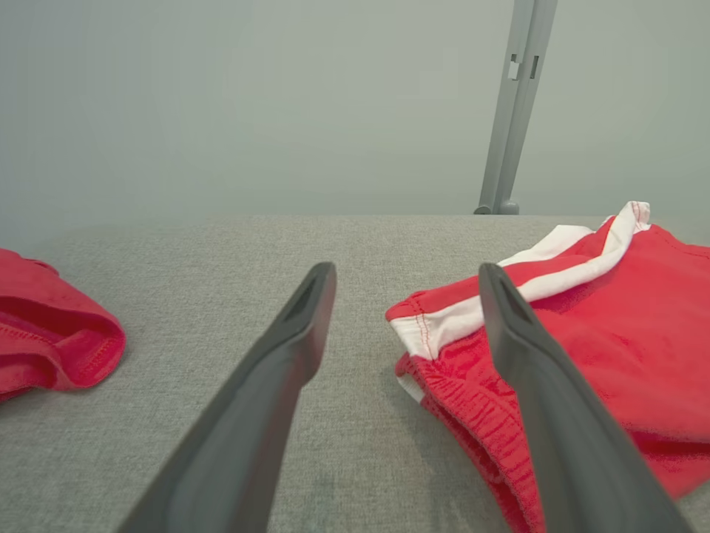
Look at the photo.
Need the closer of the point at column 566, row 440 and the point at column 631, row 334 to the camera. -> point at column 566, row 440
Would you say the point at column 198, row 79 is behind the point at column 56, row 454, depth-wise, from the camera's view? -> Yes
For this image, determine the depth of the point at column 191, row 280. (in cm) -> 28.0
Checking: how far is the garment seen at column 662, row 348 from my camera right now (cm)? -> 17.5
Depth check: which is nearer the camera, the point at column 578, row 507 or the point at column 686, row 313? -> point at column 578, row 507
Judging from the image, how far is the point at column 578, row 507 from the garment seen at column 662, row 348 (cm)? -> 18.1
